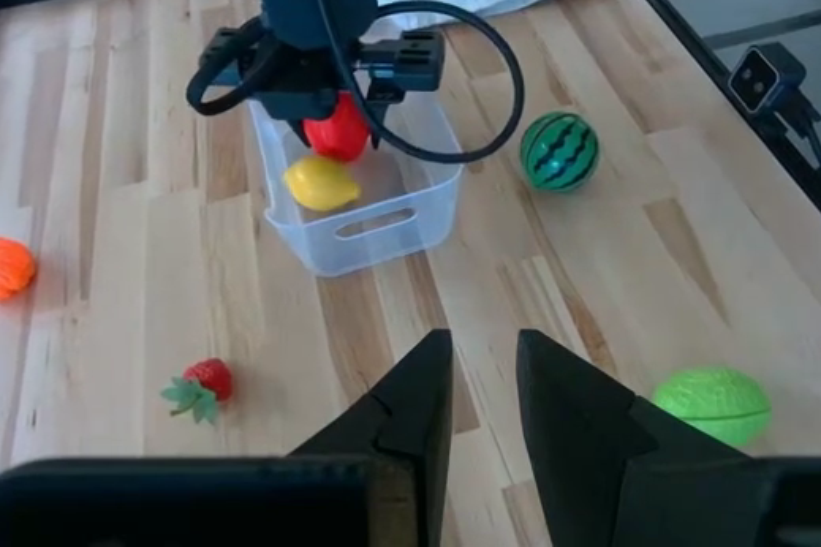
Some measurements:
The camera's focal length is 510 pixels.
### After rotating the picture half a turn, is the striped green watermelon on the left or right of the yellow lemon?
left

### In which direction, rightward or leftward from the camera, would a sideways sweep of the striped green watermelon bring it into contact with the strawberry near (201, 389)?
leftward

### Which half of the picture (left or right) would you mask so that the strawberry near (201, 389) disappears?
left

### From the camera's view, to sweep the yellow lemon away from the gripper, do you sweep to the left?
yes

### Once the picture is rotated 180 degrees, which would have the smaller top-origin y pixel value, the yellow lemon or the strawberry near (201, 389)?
the strawberry

